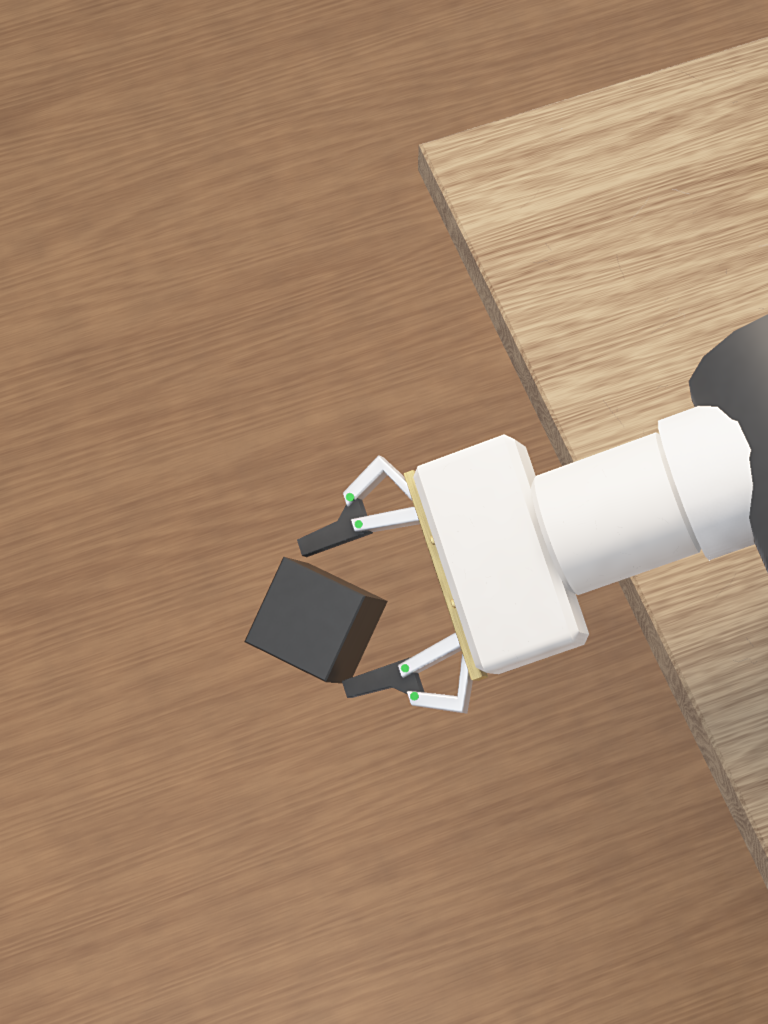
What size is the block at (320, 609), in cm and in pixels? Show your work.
Actual size ~ 5.0 cm
Edge pixels: (295, 666), (336, 576)
Size in pixels = sqrt((336 - 295)**2 + (666 - 576)**2) = 99 px
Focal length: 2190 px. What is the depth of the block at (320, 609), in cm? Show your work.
Depth = focal length * actual size / size in pixels = 2190 * 5.0 / 99 = 110.6 cm
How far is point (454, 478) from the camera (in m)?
1.11
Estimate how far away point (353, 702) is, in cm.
212.2
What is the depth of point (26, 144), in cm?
243.6
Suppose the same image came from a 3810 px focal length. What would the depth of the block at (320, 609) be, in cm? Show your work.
Depth = focal length * actual size / size in pixels = 3810 * 5.0 / 99 = 192.4 cm
